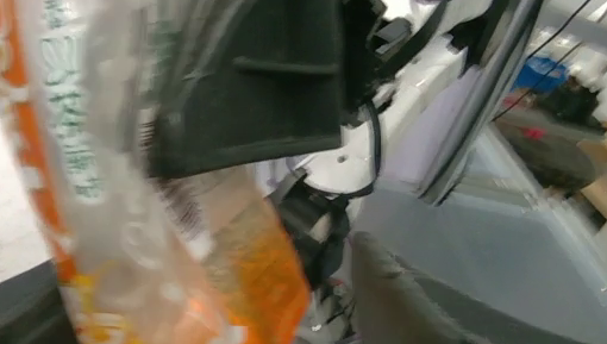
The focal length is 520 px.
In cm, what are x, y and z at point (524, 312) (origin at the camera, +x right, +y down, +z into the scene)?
(28.0, 18.0, 68.2)

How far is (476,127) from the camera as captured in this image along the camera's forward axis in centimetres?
74.8

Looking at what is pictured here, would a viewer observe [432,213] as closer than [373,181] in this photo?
No

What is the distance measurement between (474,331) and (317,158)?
39.2 centimetres

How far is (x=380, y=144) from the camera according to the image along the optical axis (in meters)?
0.464

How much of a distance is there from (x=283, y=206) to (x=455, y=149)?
39.9 cm

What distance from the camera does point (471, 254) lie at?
751mm

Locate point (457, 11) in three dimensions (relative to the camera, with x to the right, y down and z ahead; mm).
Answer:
(124, -131, 433)

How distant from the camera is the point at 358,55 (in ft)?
0.964

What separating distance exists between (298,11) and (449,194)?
710 millimetres

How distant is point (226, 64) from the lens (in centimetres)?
11.7

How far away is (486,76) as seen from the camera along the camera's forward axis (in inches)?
27.92

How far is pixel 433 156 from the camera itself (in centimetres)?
80.6

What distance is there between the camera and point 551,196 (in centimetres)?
96.1

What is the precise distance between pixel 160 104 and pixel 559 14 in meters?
0.695

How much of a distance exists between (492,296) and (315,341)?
0.971 ft

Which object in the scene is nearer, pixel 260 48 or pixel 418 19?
pixel 260 48

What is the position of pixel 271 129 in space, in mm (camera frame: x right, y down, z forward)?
(-8, -11, 134)

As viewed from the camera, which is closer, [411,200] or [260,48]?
[260,48]

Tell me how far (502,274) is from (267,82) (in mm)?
683

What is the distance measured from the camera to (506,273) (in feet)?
2.431

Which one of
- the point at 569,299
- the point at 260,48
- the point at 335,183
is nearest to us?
the point at 260,48

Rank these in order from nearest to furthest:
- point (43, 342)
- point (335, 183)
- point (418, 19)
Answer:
point (43, 342)
point (418, 19)
point (335, 183)
